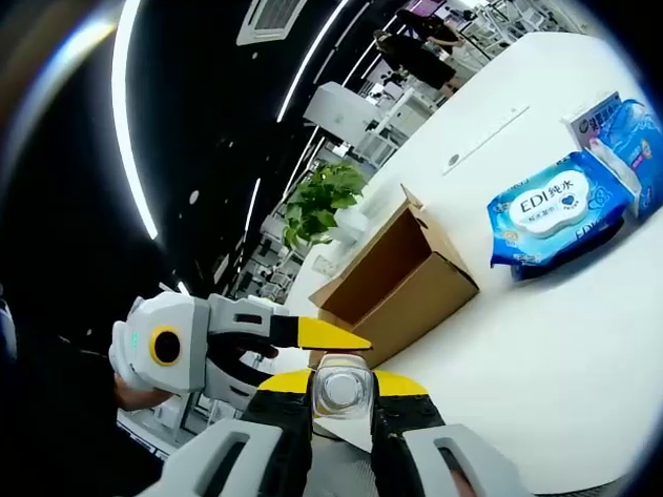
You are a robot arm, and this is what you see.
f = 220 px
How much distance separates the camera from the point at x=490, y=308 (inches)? Roughly 7.8 inches.
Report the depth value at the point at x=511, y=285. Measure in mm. Roughly 184 millimetres.
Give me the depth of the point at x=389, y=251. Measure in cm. Roughly 38.5 centimetres.
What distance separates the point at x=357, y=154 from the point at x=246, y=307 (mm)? Roughly 3518 millimetres.
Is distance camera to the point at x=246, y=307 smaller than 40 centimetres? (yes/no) Yes.
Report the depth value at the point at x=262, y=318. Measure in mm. Roughly 147 millimetres.
